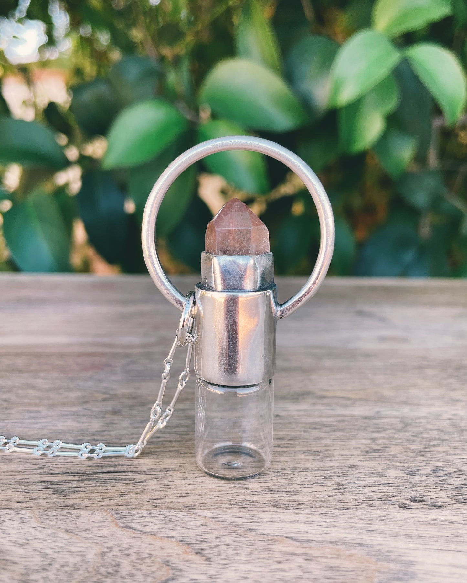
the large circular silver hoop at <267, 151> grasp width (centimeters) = 4
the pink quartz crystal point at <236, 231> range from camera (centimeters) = 14
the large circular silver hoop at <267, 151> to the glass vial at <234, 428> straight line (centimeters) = 6
